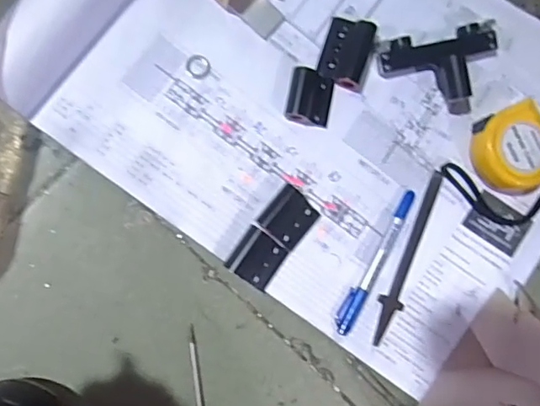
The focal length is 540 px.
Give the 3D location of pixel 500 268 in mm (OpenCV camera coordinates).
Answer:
(194, 55, 456)

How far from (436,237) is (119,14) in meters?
0.31

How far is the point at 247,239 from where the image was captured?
1.393ft

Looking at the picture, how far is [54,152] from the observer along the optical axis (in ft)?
1.37

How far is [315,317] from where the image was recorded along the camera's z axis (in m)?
0.44

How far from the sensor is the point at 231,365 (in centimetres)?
43.4

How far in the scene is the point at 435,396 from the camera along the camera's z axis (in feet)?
1.43

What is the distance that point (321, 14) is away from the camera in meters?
0.45

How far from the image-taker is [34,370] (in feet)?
1.34

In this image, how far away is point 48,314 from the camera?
0.41 metres

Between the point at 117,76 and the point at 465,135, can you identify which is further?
the point at 465,135

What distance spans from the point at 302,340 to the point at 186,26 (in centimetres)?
26.8

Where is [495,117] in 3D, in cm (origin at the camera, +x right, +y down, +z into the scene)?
(18.4, -7.0, 44.1)

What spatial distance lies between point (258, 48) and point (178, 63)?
0.215 ft

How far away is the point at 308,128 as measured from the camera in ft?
1.46

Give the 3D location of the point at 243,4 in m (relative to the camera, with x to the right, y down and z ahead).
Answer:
(-0.021, -0.159, 0.434)

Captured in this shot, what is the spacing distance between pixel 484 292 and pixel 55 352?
1.141ft

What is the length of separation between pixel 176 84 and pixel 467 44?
245mm

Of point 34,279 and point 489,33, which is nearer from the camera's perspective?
point 34,279

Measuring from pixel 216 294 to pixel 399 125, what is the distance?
20.7 cm

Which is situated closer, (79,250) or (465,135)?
(79,250)
